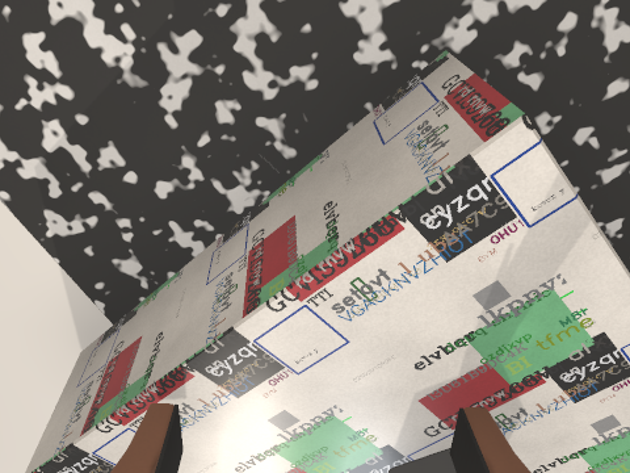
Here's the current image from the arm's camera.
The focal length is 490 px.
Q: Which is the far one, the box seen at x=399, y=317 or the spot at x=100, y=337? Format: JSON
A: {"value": "spot at x=100, y=337"}
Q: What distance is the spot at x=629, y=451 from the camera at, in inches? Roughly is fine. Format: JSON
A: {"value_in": 7}
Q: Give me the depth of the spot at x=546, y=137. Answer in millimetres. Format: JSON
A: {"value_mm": 180}
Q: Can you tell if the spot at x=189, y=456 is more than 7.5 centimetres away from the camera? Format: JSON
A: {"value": true}
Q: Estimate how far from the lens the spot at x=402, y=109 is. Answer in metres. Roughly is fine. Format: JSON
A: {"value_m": 0.15}
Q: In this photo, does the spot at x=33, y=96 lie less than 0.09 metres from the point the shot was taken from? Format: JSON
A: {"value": false}
